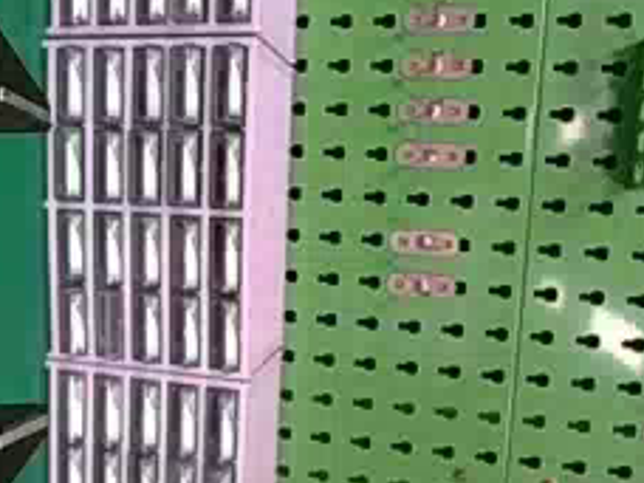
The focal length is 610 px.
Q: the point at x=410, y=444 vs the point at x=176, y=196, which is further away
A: The point at x=410, y=444, I'd say.
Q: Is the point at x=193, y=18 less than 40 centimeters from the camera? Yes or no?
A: no
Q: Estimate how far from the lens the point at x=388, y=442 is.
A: Depth: 73.3 centimeters.
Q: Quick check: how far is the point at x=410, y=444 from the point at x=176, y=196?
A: Roughly 42.0 centimeters in a straight line.
